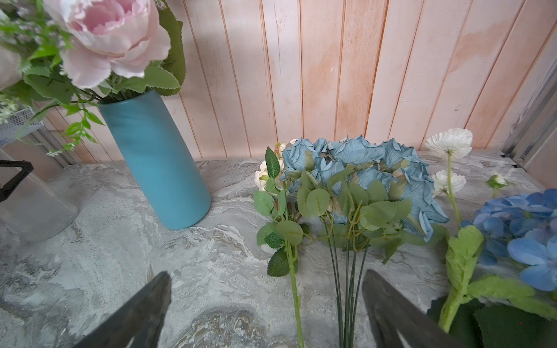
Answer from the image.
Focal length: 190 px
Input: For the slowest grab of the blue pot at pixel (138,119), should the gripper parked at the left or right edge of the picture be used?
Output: Right
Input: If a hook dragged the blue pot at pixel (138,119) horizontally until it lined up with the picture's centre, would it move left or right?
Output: Right
